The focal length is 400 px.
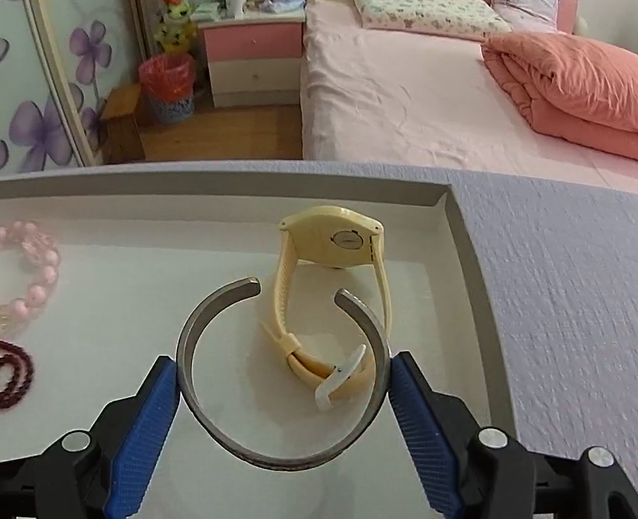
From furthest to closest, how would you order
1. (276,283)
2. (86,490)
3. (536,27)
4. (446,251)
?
1. (536,27)
2. (446,251)
3. (276,283)
4. (86,490)

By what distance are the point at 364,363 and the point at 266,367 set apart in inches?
1.70

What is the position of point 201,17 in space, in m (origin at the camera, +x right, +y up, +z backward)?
(-0.503, 1.085, -1.479)

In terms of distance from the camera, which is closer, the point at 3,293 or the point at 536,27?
the point at 3,293

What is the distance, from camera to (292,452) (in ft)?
0.454

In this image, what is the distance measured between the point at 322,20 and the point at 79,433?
5.558ft

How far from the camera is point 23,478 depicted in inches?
2.21

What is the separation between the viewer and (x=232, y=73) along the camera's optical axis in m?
1.654

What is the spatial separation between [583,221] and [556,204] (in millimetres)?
24

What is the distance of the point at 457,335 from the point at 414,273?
4.2 centimetres

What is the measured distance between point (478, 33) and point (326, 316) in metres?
1.649

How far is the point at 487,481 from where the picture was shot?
64mm

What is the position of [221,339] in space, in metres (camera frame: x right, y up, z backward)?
(-0.043, -0.036, -0.169)

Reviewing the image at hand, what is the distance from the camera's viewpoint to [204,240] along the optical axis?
0.206 m

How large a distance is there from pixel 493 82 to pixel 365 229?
4.066 ft

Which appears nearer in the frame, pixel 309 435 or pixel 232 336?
pixel 309 435

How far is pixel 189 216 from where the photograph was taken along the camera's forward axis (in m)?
0.211

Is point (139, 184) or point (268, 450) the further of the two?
point (139, 184)

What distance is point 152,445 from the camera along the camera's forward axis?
8.3 centimetres

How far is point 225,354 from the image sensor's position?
0.542 feet

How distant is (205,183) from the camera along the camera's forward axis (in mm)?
204

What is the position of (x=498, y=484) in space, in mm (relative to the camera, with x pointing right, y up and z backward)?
(34, -41, -60)

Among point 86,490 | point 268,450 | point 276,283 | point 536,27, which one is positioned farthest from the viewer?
point 536,27
